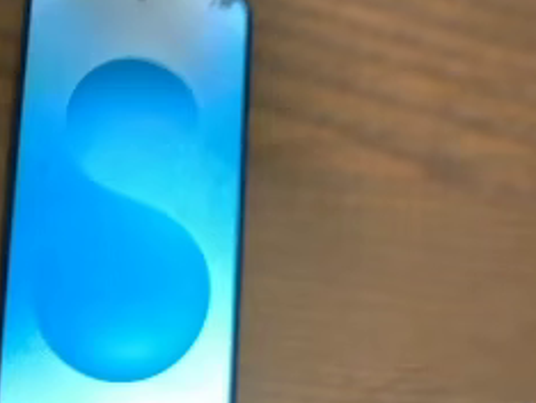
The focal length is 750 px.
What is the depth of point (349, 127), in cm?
26.4
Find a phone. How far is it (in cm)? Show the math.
Location: (124, 209)
Edge pixels: (5, 219), (241, 230)
Size in pixels = √((241 − 5)² + (230 − 219)²) = 236 px
True size ≈ 7.5 cm
Depth = focal length × true size / size in pixels = 750 × 7.5 / 236 = 23.8 cm
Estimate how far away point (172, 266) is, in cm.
23.5
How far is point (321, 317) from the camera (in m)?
0.254
